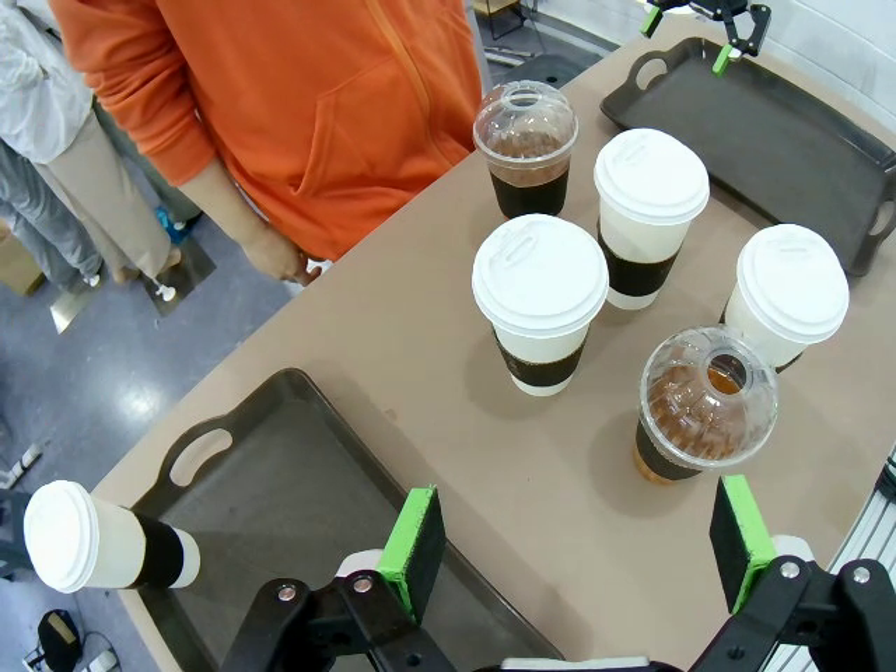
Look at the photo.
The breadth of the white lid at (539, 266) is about 89 mm.
